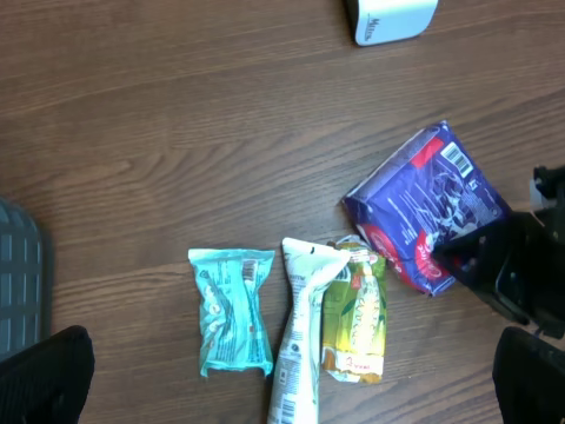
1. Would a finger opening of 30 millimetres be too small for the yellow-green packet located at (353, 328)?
yep
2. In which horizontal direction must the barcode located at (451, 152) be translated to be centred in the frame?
left
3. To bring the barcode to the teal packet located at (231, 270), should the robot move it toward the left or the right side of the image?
left
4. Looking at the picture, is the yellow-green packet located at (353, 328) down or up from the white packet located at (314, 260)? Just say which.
down
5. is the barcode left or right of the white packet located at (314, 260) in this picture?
right
